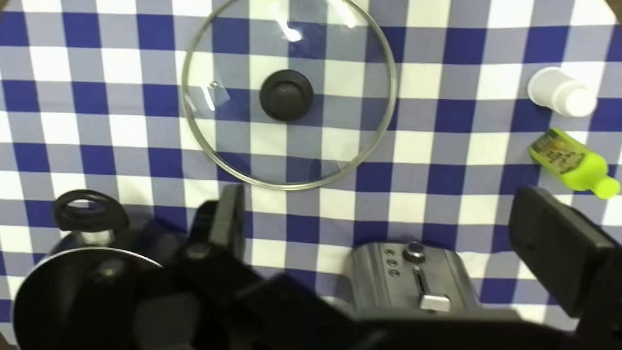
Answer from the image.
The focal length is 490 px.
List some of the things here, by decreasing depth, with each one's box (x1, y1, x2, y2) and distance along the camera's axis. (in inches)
- silver toaster: [345, 242, 481, 314], 22.1 in
- white bottle: [527, 66, 598, 117], 20.1 in
- green bottle: [529, 128, 621, 199], 19.0 in

